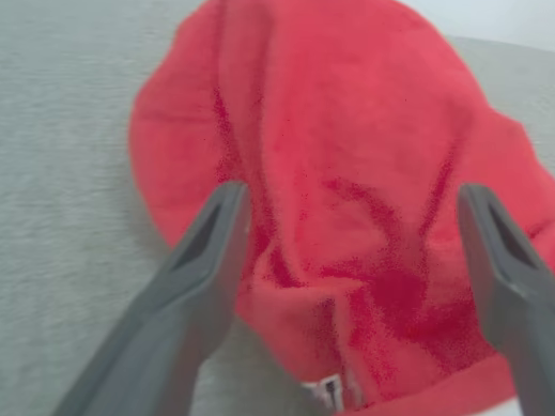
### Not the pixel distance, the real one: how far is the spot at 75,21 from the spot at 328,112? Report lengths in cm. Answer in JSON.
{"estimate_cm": 19}

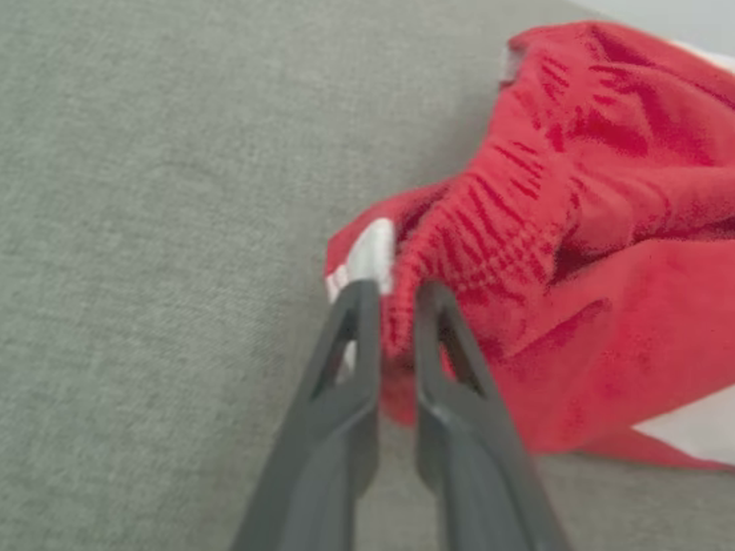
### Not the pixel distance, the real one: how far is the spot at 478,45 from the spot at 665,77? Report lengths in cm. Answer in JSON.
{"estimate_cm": 10}

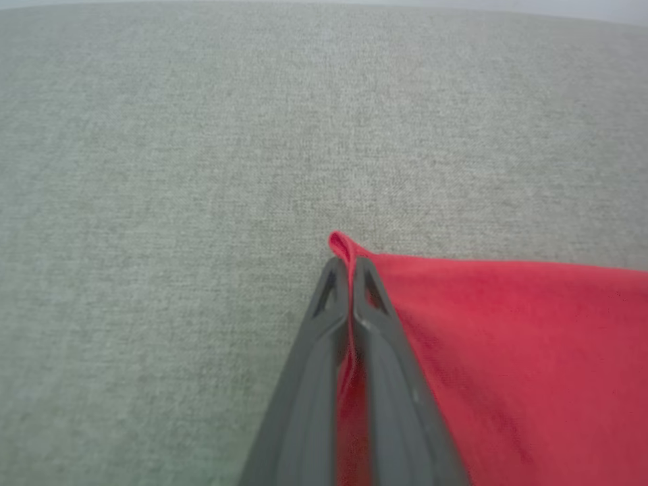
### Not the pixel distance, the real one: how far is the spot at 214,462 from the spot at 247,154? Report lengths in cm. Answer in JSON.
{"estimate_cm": 10}

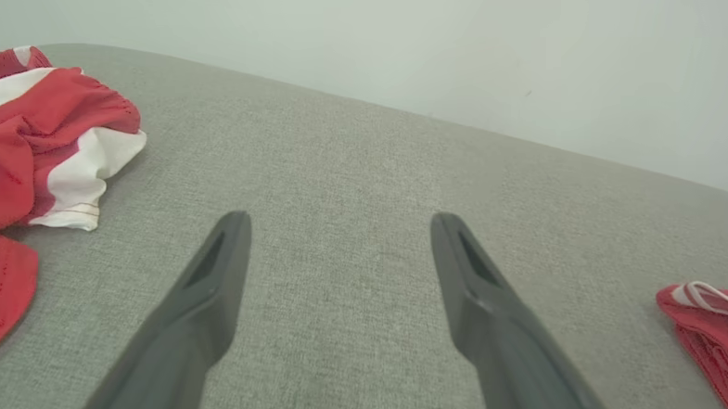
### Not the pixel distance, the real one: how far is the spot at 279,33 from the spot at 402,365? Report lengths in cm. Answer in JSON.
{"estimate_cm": 51}

